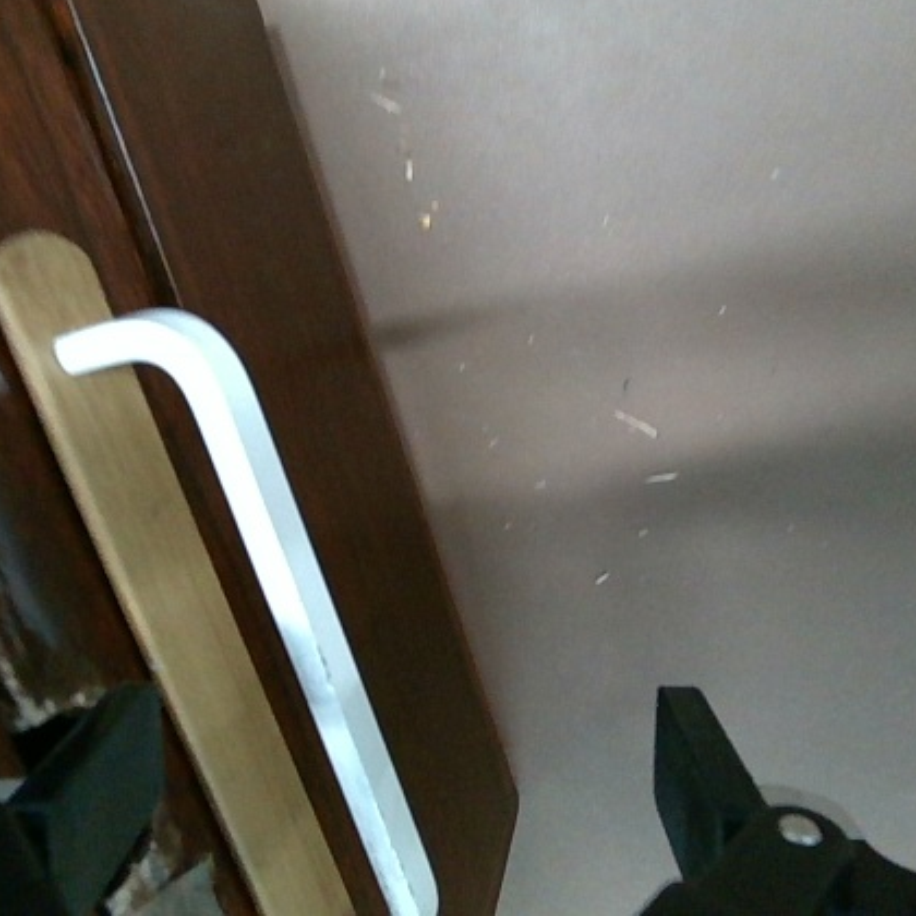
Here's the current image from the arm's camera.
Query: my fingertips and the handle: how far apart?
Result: About 8.6 cm
